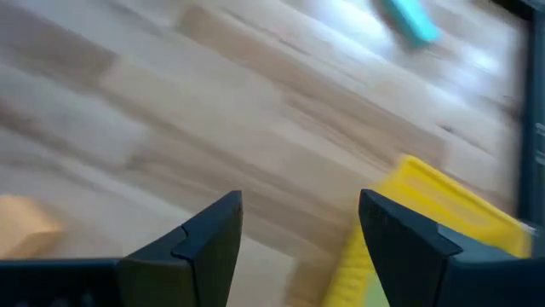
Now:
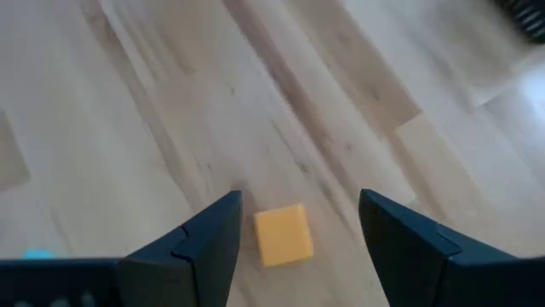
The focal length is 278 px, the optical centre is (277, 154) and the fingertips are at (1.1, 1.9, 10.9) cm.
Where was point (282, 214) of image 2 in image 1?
out of view
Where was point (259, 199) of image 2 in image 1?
out of view
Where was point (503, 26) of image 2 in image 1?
out of view
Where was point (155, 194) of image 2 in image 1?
out of view
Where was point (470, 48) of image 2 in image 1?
out of view
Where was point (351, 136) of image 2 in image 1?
[54, 107]
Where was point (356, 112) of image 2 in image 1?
[49, 81]
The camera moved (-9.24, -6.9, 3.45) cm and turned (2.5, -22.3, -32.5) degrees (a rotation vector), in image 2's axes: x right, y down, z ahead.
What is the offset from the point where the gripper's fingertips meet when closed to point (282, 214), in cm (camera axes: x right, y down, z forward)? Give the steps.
Match in image 1: out of view, so can't triangulate
Estimated depth ≈ 16.1 cm
Right of the camera = (x - centre x) × depth / focal length = (282 - 277) × 16.1 / 278 = 0.3 cm
Down from the camera = (y - centre y) × depth / focal length = (214 - 154) × 16.1 / 278 = 3.5 cm
Offset = (right, down, depth) - fingertips = (0.3, 3.5, 16.1) - (1.1, 1.9, 10.9) = (-0.8, 1.6, 5.2) cm
Between the fingers? no
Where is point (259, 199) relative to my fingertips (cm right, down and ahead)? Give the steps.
Match in image 1: out of view, so can't triangulate
Estimated depth ≈ 19.3 cm
Right of the camera = (x - centre x) × depth / focal length = (259 - 277) × 19.3 / 278 = -1.2 cm
Down from the camera = (y - centre y) × depth / focal length = (199 - 154) × 19.3 / 278 = 3.1 cm
Offset = (right, down, depth) - fingertips = (-1.2, 3.1, 19.3) - (1.1, 1.9, 10.9) = (-2.3, 1.2, 8.4) cm
Between the fingers? no
